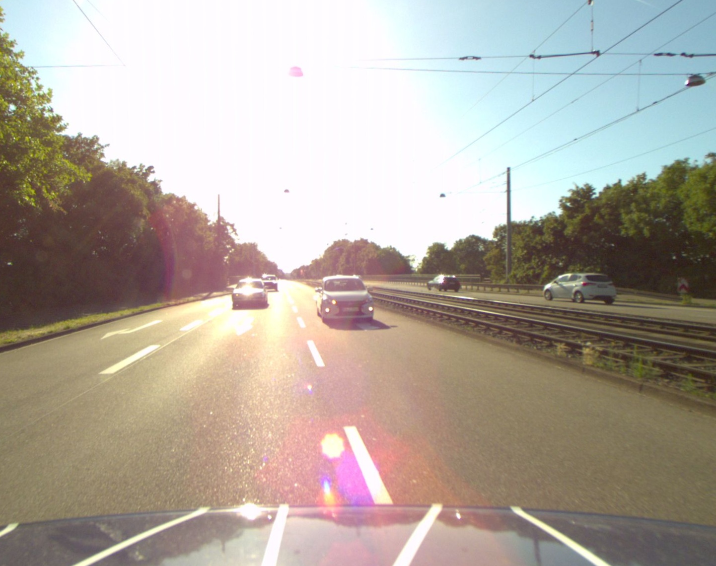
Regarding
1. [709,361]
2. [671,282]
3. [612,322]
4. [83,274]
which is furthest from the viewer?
[671,282]

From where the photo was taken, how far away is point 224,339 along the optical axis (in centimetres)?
1170

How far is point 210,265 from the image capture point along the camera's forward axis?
49249mm

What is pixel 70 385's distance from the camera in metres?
6.68

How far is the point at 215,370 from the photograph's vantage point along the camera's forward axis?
7.81m

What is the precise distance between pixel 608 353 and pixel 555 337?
2.05m

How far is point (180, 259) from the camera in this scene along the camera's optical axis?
36687 mm

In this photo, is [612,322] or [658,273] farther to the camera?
[658,273]

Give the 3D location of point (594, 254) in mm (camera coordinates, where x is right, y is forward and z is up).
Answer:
(17023, 37330, 2132)

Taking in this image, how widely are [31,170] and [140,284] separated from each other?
53.7ft

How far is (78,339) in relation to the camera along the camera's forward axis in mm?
11781

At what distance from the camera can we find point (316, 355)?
910 cm

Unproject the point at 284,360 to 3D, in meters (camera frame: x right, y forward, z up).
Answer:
(-1.52, 8.68, -1.51)

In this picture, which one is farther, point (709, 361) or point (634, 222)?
point (634, 222)

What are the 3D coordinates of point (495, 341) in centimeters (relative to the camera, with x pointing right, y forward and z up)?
(286, 1059, -128)

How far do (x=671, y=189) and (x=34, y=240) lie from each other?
39.4m

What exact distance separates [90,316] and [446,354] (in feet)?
51.0

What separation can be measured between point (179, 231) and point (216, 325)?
26.5 metres

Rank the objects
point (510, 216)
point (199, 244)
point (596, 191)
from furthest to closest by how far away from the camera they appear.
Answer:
point (510, 216) > point (199, 244) > point (596, 191)

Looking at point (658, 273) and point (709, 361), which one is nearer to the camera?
point (709, 361)

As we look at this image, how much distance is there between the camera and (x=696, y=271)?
100ft

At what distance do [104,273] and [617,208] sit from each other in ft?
122

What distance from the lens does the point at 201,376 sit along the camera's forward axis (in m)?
7.33
